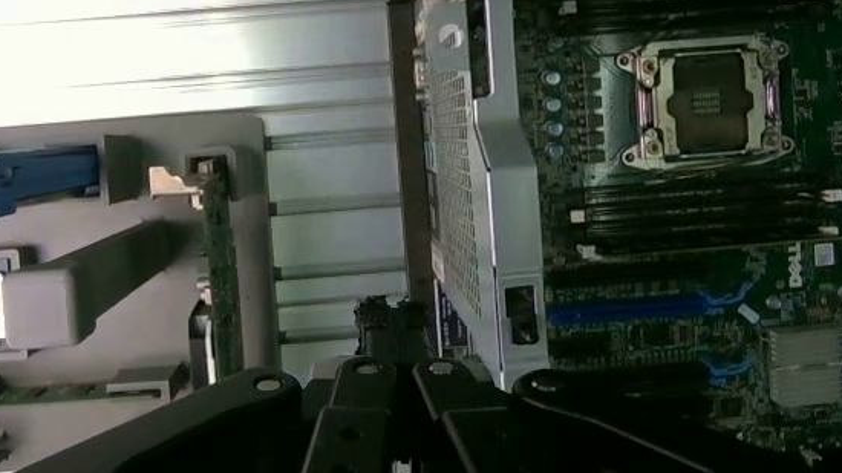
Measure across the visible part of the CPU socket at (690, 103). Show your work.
Physical size ≈ 8.3 cm
Endpoints: (635, 107), (777, 98)
Size in the image = √((777 - 635)² + (107 - 98)²) = 142 px
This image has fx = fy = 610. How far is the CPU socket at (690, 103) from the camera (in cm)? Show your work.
Distance from the camera = focal length · physical size / size in the image = 610 · 8.3 / 142 = 35.7 cm
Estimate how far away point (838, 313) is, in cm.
35.5
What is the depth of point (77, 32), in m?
0.362
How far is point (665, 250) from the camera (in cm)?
33.3
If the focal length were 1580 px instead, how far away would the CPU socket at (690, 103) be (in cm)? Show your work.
Distance from the camera = focal length · physical size / size in the image = 1580 · 8.3 / 142 = 92.4 cm
